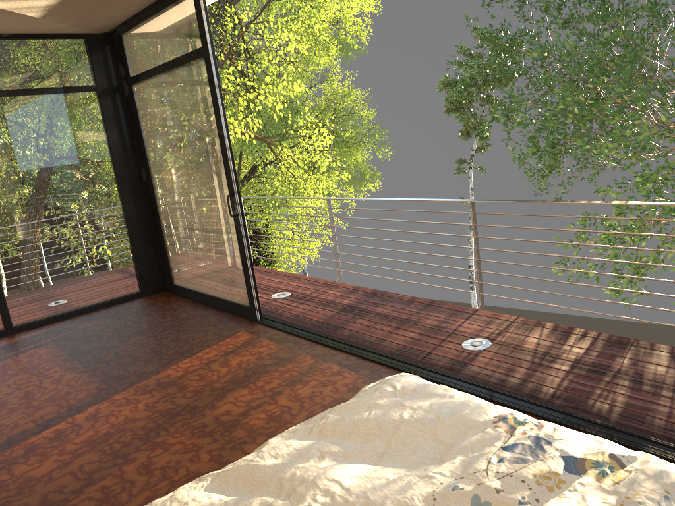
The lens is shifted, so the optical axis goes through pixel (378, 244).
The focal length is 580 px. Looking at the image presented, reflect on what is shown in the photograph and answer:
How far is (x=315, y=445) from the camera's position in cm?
148

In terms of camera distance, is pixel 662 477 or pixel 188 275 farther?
pixel 188 275

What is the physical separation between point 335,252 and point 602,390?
302 cm

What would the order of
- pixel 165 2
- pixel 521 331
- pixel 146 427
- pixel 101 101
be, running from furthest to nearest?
pixel 101 101 → pixel 165 2 → pixel 521 331 → pixel 146 427

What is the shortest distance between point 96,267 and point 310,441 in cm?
464

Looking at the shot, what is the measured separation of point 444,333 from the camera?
3.71 meters

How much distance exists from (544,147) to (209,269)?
5288mm

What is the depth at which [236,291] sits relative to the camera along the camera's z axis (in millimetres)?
4610

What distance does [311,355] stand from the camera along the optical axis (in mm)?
3662

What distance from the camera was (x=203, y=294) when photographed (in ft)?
16.8

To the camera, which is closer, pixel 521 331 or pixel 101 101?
pixel 521 331

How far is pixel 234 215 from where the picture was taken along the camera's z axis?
4.30 m

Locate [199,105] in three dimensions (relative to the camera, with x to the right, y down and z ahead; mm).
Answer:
(-1336, -1036, 4355)

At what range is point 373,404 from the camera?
163cm

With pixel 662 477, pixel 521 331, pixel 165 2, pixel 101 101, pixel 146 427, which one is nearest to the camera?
pixel 662 477

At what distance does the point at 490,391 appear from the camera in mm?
2873

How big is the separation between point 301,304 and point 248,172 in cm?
1290

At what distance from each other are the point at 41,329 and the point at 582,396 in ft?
14.9

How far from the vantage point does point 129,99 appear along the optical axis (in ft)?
17.8

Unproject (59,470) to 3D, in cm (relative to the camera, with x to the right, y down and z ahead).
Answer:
(-147, 104, 268)

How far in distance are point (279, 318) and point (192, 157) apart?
4.81 feet

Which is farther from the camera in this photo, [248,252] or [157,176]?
[157,176]

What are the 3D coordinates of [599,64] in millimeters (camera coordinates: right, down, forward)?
(2414, -1964, 6352)
